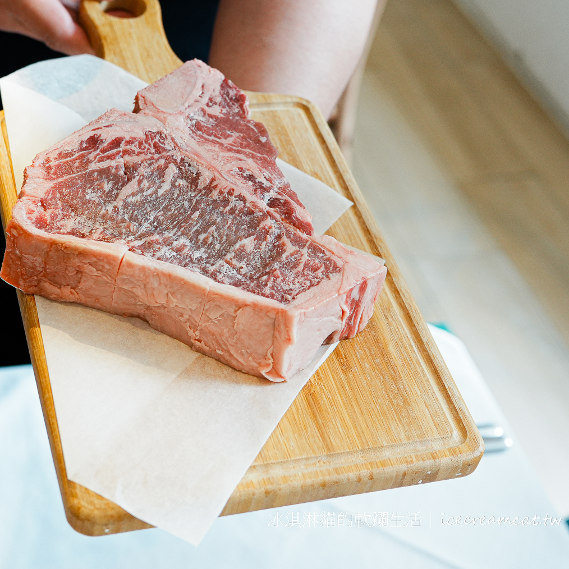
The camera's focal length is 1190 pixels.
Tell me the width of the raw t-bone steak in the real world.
16.3cm.
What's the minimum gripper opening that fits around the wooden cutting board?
25.8cm.
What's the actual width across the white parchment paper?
21.7cm.
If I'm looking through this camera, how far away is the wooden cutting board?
77.8cm.
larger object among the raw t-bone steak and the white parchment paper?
The white parchment paper.
